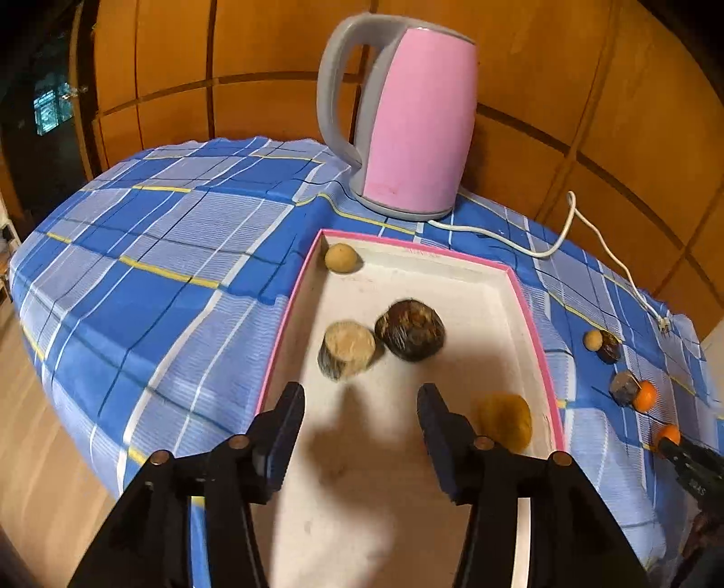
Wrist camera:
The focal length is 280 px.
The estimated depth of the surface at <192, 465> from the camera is 6.7 cm.
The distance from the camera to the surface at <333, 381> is 18.0 cm.
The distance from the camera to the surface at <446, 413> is 9.4 cm.
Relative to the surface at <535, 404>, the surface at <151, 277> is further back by 5.0 cm.
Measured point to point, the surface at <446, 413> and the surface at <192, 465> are 8.9 cm apart.
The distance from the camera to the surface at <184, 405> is 15.0 cm.
